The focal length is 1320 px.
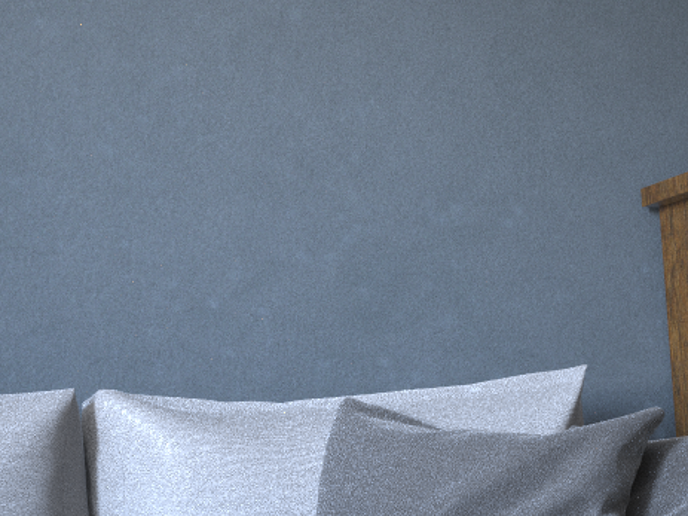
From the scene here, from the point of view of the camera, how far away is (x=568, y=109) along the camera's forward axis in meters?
2.70

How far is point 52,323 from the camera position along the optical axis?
230 centimetres

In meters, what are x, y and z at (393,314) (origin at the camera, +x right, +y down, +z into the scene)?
(0.09, 0.11, 2.51)

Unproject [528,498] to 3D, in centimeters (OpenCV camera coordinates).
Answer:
(26, 33, 180)

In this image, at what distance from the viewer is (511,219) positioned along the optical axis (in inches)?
103

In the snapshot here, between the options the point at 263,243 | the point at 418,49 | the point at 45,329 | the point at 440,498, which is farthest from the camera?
the point at 418,49

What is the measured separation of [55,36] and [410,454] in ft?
3.35

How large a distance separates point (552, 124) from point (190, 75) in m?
0.74

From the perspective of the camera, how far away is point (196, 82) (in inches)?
96.3

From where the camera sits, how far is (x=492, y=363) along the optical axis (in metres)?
2.56

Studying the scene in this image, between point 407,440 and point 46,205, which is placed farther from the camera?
point 46,205

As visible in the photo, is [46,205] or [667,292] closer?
[46,205]

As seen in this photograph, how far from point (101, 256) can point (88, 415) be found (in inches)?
14.9

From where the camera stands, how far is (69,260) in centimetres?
232

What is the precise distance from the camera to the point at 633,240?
2707 millimetres

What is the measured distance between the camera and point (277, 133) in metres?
2.48

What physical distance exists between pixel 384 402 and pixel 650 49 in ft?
3.56

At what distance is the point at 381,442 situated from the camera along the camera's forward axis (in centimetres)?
193

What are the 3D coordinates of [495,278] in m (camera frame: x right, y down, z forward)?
(0.30, 0.04, 2.59)

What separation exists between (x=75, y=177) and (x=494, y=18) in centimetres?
90

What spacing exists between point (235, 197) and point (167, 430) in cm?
59

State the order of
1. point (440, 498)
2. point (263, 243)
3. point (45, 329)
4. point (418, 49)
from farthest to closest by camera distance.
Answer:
point (418, 49) > point (263, 243) > point (45, 329) > point (440, 498)

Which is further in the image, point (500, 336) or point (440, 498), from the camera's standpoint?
point (500, 336)
